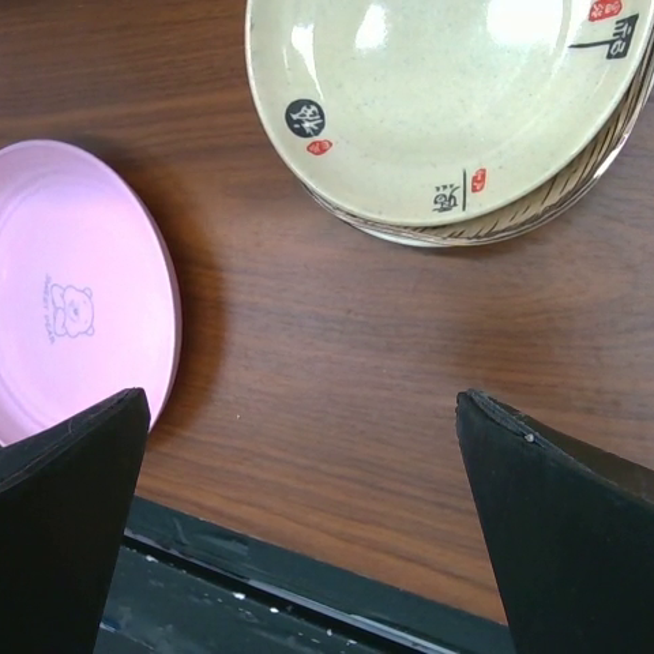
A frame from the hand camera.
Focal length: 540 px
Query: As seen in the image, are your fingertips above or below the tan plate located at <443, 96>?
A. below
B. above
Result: A. below
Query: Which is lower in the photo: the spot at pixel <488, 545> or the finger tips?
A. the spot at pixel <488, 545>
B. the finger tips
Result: A. the spot at pixel <488, 545>
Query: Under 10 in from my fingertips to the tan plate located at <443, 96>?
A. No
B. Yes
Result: B. Yes
